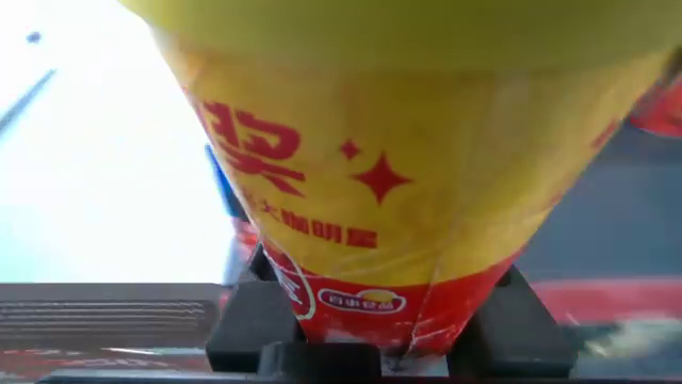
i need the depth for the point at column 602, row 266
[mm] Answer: 321
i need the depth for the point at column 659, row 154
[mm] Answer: 454
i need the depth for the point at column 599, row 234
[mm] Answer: 348
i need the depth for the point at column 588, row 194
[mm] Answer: 386
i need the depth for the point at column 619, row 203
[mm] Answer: 382
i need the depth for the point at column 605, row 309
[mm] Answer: 333
